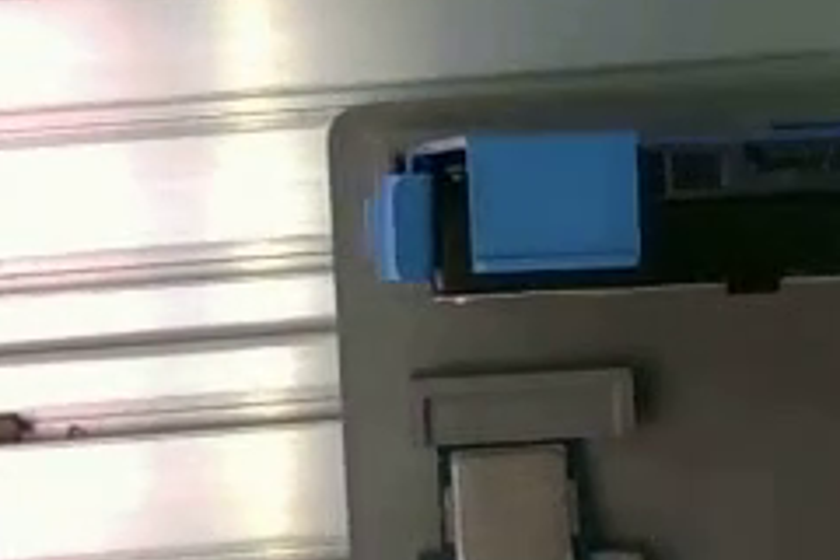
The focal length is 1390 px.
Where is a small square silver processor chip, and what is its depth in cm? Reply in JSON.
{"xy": [512, 509], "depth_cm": 35.3}
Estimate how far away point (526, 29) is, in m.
0.37
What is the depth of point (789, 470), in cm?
36.4
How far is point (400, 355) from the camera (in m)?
0.36
